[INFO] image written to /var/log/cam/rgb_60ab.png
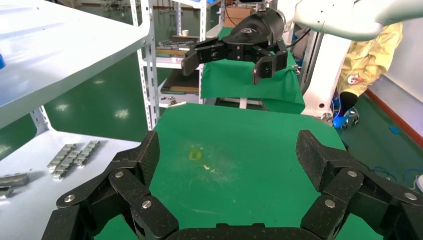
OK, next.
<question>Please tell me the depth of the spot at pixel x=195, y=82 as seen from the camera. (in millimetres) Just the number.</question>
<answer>1944</answer>
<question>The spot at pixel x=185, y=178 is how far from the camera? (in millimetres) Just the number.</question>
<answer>518</answer>
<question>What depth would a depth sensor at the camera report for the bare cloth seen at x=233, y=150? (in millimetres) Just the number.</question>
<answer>614</answer>
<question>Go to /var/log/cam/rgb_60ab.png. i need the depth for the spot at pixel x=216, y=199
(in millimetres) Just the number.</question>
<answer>475</answer>
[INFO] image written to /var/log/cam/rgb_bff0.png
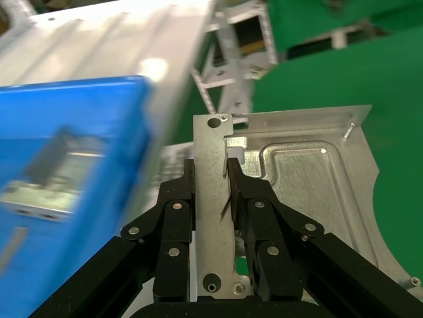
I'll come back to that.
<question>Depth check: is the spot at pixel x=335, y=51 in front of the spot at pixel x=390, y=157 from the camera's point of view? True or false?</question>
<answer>false</answer>
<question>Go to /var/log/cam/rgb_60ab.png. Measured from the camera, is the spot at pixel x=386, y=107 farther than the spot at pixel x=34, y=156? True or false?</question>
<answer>true</answer>
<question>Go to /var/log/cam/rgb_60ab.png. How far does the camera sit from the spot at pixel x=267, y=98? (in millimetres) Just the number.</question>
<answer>1406</answer>
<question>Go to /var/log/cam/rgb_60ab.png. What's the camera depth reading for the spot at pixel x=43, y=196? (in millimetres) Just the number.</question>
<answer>582</answer>
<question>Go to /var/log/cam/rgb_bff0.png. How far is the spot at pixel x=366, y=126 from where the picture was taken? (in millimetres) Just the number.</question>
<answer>564</answer>
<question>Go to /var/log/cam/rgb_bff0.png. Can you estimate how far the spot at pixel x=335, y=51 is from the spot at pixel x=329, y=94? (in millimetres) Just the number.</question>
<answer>177</answer>
